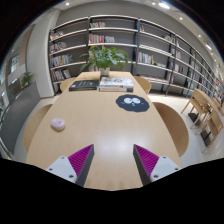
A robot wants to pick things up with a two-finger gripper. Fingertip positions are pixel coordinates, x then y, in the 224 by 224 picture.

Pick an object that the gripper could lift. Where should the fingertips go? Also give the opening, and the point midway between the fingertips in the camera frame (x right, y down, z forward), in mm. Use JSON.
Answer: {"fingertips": [[53, 130], [65, 120]], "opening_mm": 83, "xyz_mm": [-263, 67, 372]}

